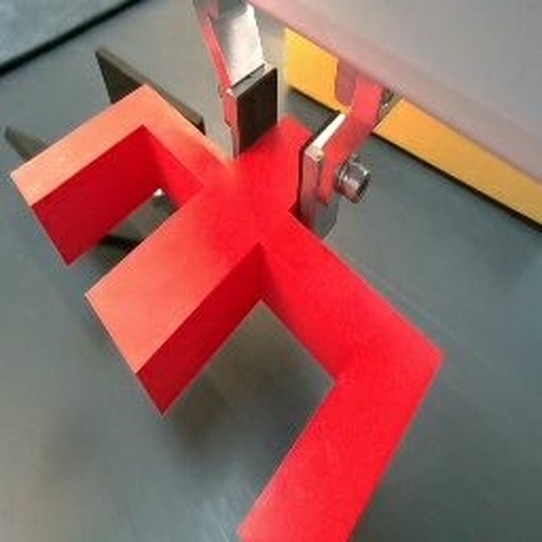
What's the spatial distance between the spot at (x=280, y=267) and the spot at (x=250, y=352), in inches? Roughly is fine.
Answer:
3in
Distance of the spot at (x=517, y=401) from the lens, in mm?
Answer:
172mm
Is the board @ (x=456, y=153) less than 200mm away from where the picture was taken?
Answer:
no
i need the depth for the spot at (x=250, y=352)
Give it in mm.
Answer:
189mm
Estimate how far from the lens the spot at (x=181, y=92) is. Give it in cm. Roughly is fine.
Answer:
32cm
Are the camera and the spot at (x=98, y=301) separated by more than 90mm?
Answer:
yes
